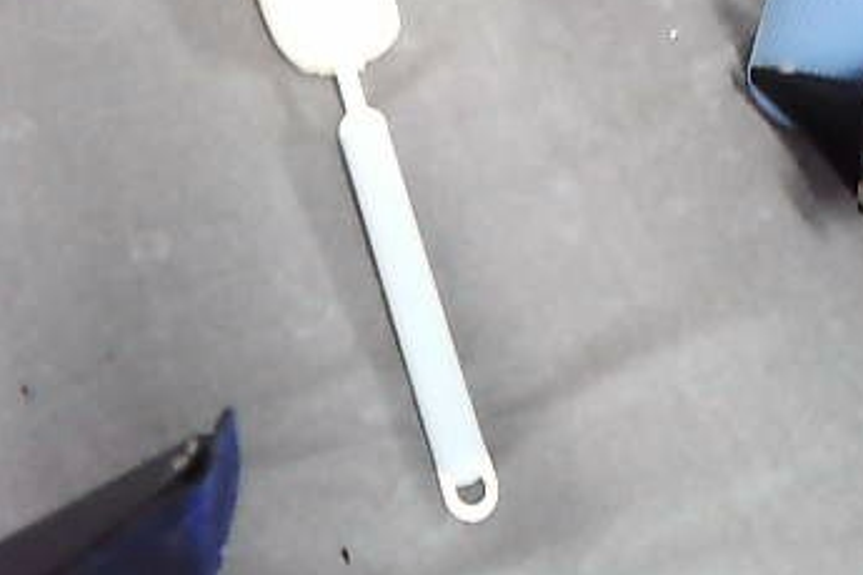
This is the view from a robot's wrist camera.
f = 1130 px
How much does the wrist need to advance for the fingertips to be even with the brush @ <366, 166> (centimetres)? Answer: 30.7 cm
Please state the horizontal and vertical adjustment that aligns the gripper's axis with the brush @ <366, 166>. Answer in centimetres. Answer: 9.0 cm to the left, 6.1 cm down
